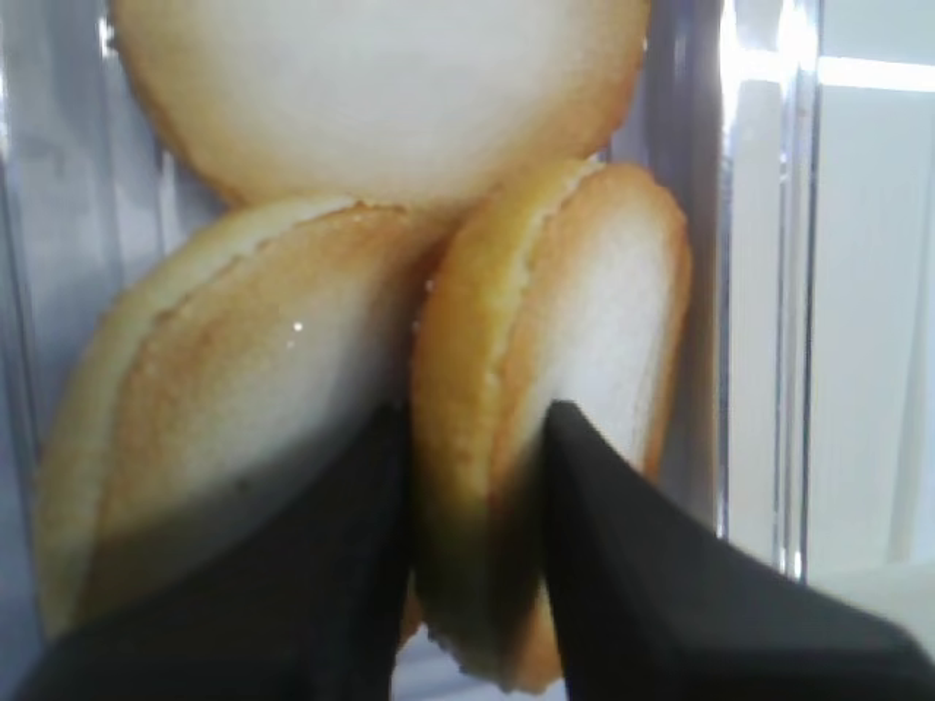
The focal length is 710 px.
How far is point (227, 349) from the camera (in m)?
0.100
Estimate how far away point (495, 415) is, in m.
0.097
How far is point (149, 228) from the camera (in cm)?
15.0
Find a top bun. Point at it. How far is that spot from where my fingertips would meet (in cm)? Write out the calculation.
Where the fingertips would meet: pixel (475, 482), depth ≈ 12.1 cm
Top bun: pixel (401, 101), depth ≈ 12.9 cm
Ahead = object depth - fingertip depth = 12.9 - 12.1 = 0.8 cm
Right of the fingertips ≈ -1.3 cm
Down from the fingertips ≈ -6.7 cm
Straight-line distance = √(ahead² + right² + down²) = √(0.8² + (-1.3)² + (-6.7)²) = 6.9 cm
